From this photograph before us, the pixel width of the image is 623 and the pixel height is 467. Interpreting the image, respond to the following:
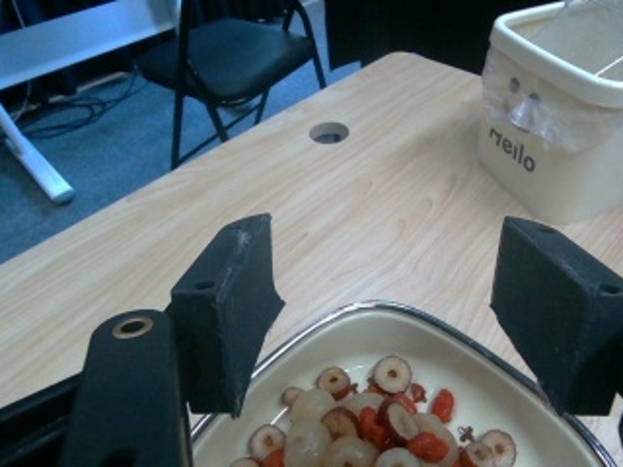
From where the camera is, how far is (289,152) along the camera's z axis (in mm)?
510

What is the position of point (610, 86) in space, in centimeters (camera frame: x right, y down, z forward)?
(21.2, -10.5, 28.1)

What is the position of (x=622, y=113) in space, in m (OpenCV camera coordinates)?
(0.232, -0.090, 0.296)

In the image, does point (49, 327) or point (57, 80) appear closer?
point (49, 327)

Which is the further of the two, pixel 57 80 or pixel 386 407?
pixel 57 80

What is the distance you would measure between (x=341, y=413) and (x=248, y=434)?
4.4cm

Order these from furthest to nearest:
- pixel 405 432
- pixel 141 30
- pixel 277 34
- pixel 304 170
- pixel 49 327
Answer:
pixel 141 30
pixel 277 34
pixel 304 170
pixel 49 327
pixel 405 432

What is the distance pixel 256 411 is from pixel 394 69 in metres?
0.580

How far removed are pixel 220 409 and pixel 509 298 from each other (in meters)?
0.067

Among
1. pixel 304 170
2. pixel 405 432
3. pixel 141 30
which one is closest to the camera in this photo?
pixel 405 432

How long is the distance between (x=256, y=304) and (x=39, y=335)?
351mm

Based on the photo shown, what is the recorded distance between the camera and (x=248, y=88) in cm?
103.0

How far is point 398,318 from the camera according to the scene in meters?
0.194

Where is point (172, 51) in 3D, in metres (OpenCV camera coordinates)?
(-0.368, -0.485, 1.155)

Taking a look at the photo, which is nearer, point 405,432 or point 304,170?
point 405,432

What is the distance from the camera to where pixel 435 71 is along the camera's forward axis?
0.623 metres

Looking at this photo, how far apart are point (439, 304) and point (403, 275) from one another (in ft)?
0.134

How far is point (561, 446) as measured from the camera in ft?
0.510

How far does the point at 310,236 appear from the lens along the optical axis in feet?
1.347

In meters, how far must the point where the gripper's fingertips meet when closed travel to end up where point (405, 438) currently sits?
0.083

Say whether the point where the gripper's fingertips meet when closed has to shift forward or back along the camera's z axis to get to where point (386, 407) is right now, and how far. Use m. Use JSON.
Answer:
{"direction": "forward", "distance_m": 0.053}

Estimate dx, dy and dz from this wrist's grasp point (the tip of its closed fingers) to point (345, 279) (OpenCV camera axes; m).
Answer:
(0.011, 0.032, 0.258)

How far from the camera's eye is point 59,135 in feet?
5.927

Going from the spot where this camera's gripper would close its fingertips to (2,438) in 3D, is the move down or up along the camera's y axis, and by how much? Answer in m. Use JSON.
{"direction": "down", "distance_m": 0.021}

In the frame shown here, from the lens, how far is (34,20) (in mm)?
1685

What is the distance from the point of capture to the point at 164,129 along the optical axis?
5.757 ft

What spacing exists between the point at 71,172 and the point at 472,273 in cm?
163.7
